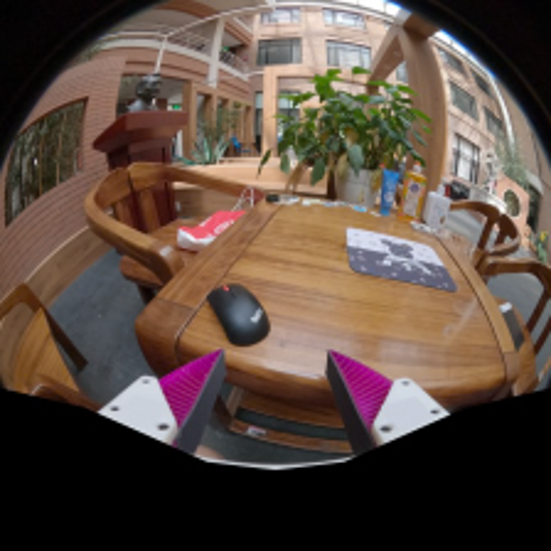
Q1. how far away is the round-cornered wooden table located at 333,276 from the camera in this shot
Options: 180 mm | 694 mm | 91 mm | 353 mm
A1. 353 mm

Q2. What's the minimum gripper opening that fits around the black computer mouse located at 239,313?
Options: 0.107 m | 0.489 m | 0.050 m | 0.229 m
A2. 0.050 m

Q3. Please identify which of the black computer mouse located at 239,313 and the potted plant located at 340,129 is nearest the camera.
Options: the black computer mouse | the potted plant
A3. the black computer mouse

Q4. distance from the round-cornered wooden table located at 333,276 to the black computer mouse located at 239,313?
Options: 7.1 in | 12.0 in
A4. 7.1 in

